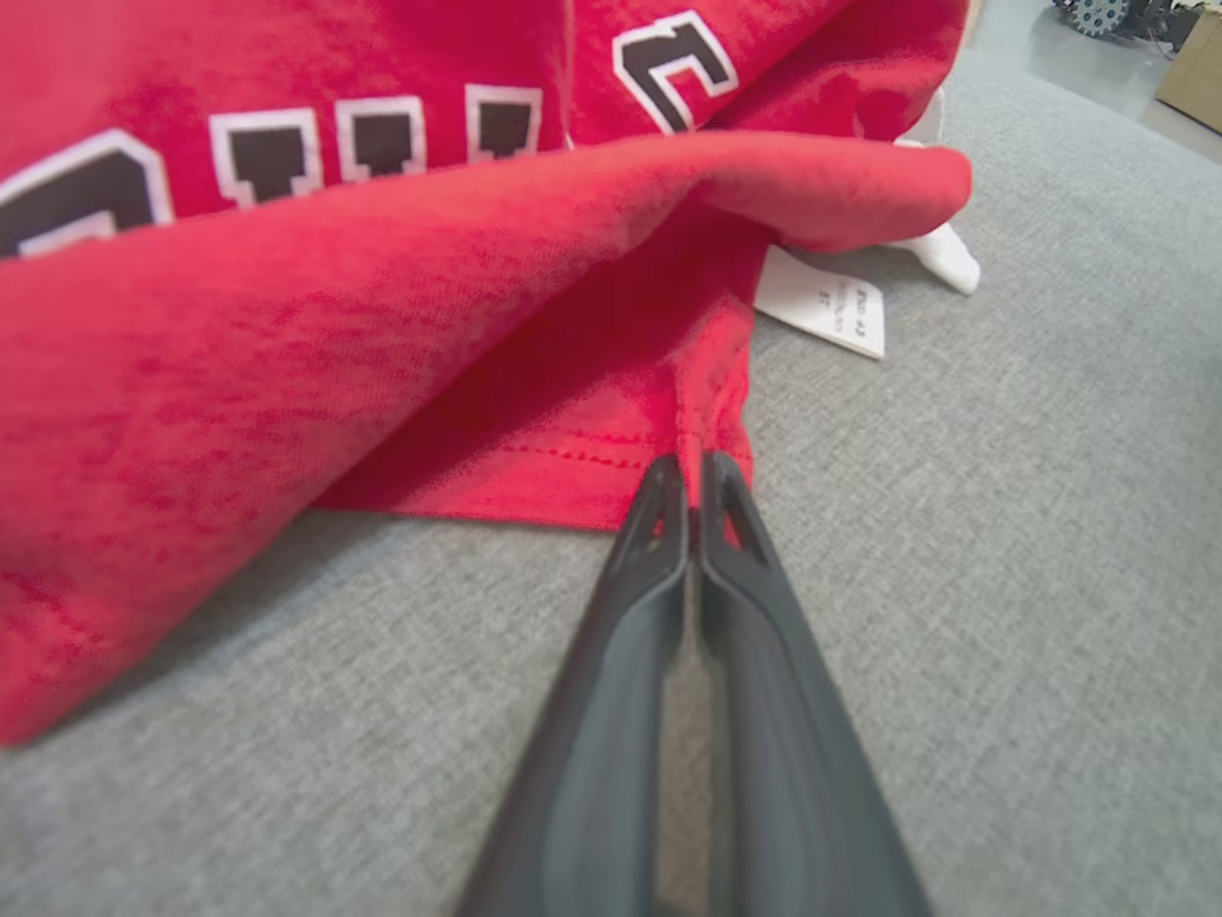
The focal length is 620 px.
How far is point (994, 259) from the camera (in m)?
0.17
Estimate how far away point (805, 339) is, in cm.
13.3
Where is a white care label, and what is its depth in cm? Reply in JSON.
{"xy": [829, 303], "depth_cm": 13.8}
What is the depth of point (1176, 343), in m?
0.17
